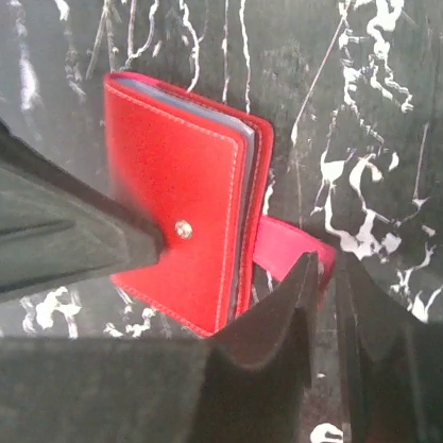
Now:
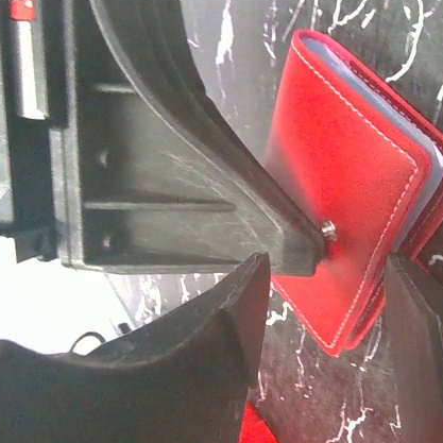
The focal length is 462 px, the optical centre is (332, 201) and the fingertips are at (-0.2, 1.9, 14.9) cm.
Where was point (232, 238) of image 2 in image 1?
[78, 250]
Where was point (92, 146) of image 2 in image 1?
out of view
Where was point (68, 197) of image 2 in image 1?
out of view
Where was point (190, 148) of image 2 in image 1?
[17, 180]
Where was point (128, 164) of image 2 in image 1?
out of view
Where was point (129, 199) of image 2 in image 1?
out of view
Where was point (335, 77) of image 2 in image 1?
[149, 98]
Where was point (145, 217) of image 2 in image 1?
out of view
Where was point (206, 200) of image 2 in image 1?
[44, 223]
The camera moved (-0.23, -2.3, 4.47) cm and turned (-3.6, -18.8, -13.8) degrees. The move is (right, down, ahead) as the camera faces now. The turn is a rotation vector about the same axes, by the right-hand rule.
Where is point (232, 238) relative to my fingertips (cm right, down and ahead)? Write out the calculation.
In image 1: (78, 250)
Lens distortion: small
Corrected for the turn = (78, 250) rotated by (3.6, 18.8, 13.8) degrees = (249, 179)
Parallax in y = 179 − 238 = -59 px
Pixels from centre = 179 − 201 = -22 px
Depth = (focal length × move down − pixels from centre × move ahead) / parallax = (462 × (-2.3) − (-22) × 4.47) / (-59) = (-1062.6 − (-98.34)) / (-59) = -964.26 / (-59) = 16.3 cm
Right of the camera = (x − centre x) × depth / focal length = (232 − 332) × 16.3 / 462 = -3.5 cm
Down from the camera = (y − centre y) × depth / focal length = (238 − 201) × 16.3 / 462 = 1.3 cm
From the fingertips = (right, down, depth) − fingertips = (-3.5, 1.3, 16.3) − (-0.2, 1.9, 14.9) = (-3.3, -0.6, 1.4) cm
Would the fingertips close on that exact spot? maybe
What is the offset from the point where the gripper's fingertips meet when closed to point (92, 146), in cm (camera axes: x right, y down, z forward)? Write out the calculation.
In image 1: out of view, so can't triangulate
Depth by eye ≈ 14.8 cm
Right of the camera = (x − centre x) × depth / focal length = (92 − 332) × 14.8 / 462 = -7.7 cm
Down from the camera = (y − centre y) × depth / focal length = (146 − 201) × 14.8 / 462 = -1.8 cm
From the fingertips = (right, down, depth) − fingertips = (-7.7, -1.8, 14.8) − (-0.2, 1.9, 14.9) = (-7.5, -3.7, -0.1) cm
Would the fingertips close on that exact spot? no
